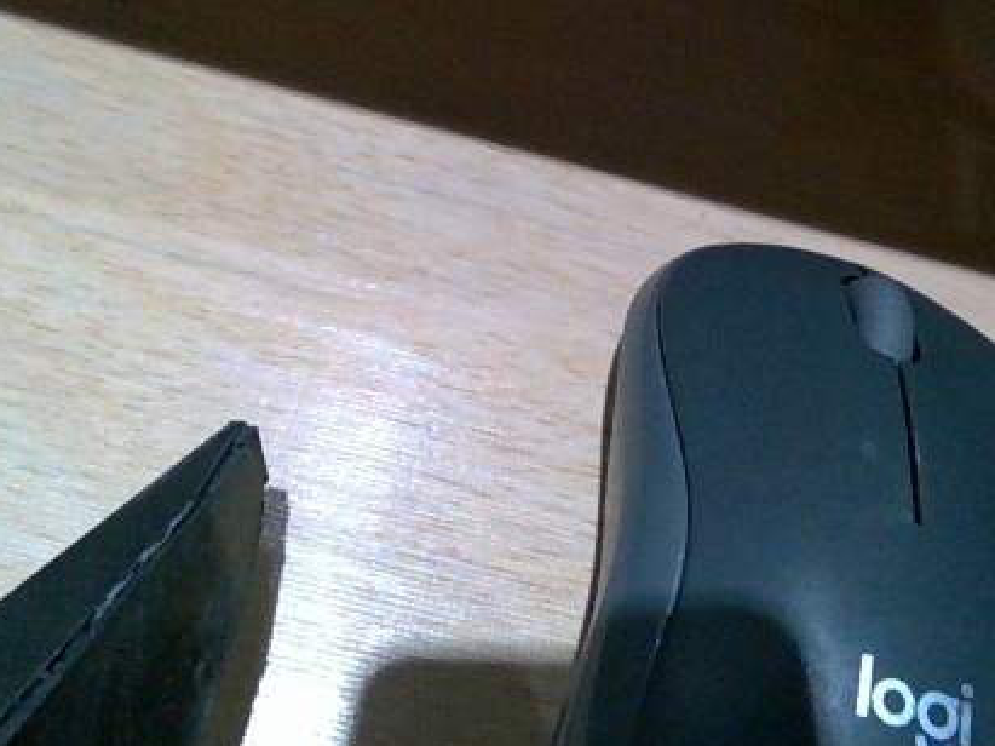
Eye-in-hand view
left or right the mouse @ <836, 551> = right
